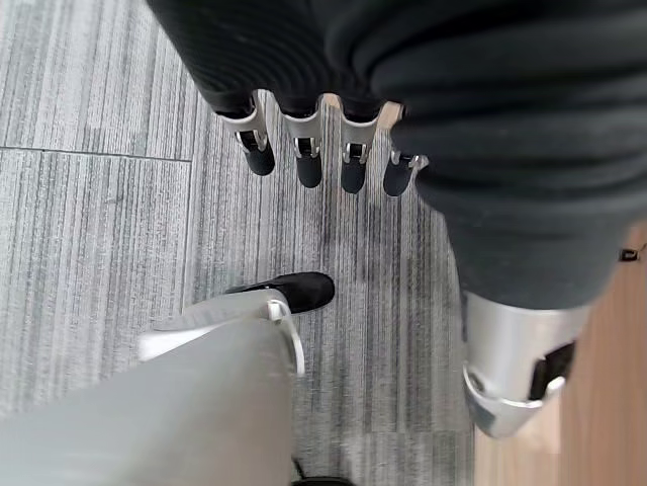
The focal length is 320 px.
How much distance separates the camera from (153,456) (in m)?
0.078

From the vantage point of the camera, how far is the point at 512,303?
0.219ft

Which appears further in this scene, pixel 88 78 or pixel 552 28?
pixel 88 78

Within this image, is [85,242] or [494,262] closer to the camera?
[494,262]

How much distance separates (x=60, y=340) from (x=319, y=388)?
41.3 cm

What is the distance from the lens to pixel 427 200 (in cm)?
6.9

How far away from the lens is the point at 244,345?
0.176 m

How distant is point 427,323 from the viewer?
1.837ft

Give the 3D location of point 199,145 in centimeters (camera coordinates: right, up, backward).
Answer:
(-22.1, 19.6, -53.9)

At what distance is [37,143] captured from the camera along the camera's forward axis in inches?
20.09

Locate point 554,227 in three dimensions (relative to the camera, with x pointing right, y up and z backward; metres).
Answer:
(0.038, 0.006, -0.054)

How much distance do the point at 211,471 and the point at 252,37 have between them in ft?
0.356

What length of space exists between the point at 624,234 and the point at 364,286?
50.0 cm

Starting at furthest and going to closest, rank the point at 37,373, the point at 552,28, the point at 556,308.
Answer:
the point at 37,373
the point at 556,308
the point at 552,28

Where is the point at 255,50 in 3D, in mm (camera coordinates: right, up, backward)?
(-16, 45, -69)

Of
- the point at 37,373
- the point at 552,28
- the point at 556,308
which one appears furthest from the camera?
the point at 37,373

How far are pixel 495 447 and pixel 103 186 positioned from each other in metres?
0.753

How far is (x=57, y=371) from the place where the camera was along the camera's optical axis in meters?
0.489

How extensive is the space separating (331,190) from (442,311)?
29.1 cm

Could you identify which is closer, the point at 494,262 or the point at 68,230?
the point at 494,262

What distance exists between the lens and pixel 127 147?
52.6cm

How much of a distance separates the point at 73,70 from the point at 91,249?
11.88 inches

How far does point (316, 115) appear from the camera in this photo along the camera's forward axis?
0.148 m
